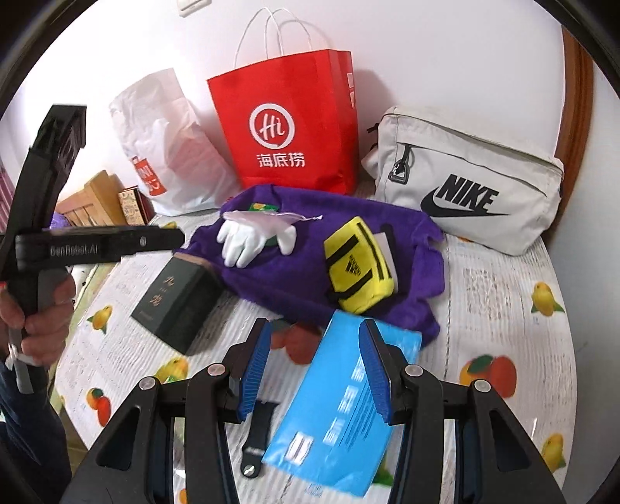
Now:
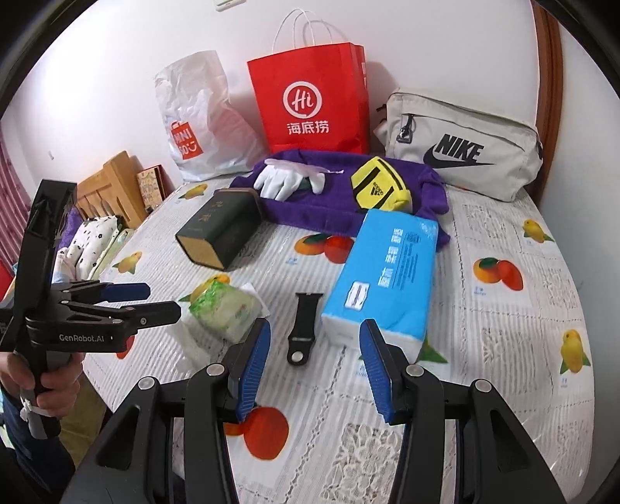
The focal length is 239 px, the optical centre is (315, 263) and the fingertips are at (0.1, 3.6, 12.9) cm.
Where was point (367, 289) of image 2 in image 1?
[310, 444]
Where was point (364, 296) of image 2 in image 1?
[306, 451]
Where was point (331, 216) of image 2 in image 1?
[293, 304]
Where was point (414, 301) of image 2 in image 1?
[361, 462]
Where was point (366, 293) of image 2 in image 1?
[308, 448]
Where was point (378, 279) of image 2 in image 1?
[325, 434]
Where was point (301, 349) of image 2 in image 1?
[253, 462]
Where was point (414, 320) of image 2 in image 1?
[357, 480]
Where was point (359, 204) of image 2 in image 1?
[332, 281]
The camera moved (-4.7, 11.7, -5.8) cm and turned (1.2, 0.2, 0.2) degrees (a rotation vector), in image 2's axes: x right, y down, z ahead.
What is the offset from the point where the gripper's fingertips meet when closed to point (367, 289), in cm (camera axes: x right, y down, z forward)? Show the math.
In image 1: (310, 444)
Lens distortion: too large to triangulate
Depth ≈ 19.7 cm
Right of the camera = (x - centre x) × depth / focal length = (367 - 315) × 19.7 / 239 = 4.3 cm
Down from the camera = (y - centre y) × depth / focal length = (289 - 263) × 19.7 / 239 = 2.1 cm
Offset = (right, down, depth) - fingertips = (4.3, 2.1, 19.7) - (0.1, 3.6, 12.9) = (4.2, -1.5, 6.8) cm
Between the fingers? no
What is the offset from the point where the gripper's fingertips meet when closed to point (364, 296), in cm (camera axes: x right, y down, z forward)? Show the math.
In image 1: (306, 451)
Lens distortion: too large to triangulate
Depth ≈ 19.3 cm
Right of the camera = (x - centre x) × depth / focal length = (364 - 315) × 19.3 / 239 = 4.0 cm
Down from the camera = (y - centre y) × depth / focal length = (296 - 263) × 19.3 / 239 = 2.7 cm
Offset = (right, down, depth) - fingertips = (4.0, 2.7, 19.3) - (0.1, 3.6, 12.9) = (3.9, -0.9, 6.4) cm
Between the fingers? no
